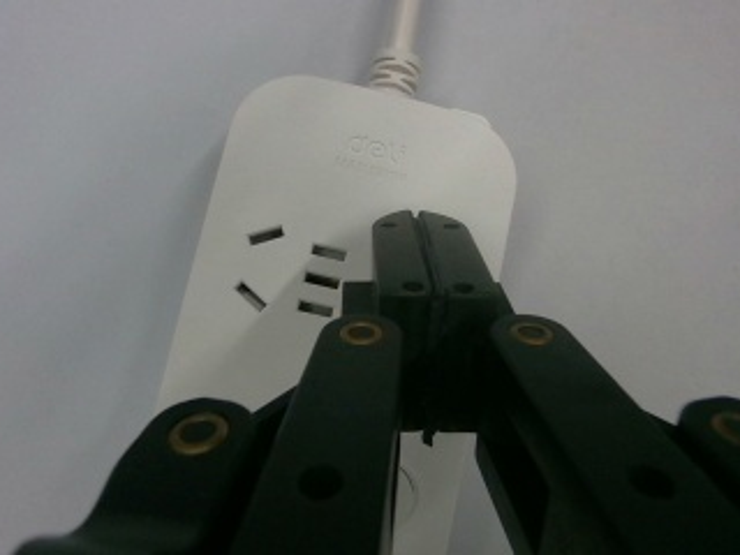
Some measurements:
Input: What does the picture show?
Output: A black gripper with closed jaws is held over a white power strip on a plain pale surface.
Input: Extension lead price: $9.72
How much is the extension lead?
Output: $9.72
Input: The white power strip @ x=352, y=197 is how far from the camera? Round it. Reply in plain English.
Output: The distance between the lens and the white power strip @ x=352, y=197 is 12 centimetres.
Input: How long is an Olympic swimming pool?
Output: 50 metres
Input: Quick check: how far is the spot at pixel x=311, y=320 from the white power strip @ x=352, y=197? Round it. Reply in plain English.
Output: A string stretched from the spot at pixel x=311, y=320 to the white power strip @ x=352, y=197 would measure 3 centimetres.
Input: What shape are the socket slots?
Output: Small, narrow rectangles
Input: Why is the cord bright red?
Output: The cord isn't red; it's white.
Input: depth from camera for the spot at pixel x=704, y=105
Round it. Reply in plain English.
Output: In this image, the depth of the spot at pixel x=704, y=105 is roughly 16 centimetres.
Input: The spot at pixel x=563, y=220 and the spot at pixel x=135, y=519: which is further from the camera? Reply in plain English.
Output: In this photo, of the spot at pixel x=563, y=220 and the spot at pixel x=135, y=519, the more distant one is the spot at pixel x=563, y=220.
